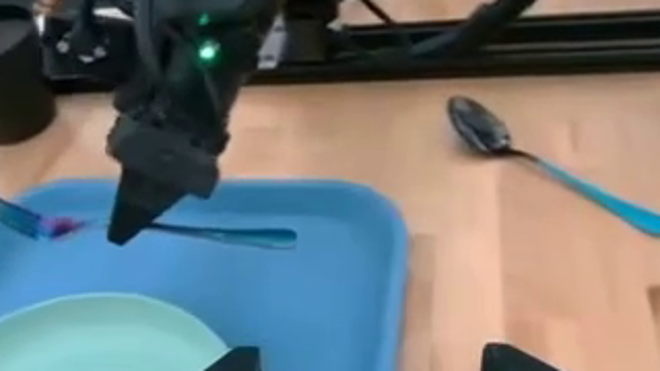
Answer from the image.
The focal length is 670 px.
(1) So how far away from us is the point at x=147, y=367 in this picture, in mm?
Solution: 431 mm
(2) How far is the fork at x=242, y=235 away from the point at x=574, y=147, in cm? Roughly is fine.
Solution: 28 cm
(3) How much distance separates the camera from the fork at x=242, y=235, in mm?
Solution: 525 mm
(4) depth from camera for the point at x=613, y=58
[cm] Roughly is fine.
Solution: 62 cm
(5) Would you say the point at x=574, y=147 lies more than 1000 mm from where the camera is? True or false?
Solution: false
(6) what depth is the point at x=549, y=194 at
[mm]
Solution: 519 mm
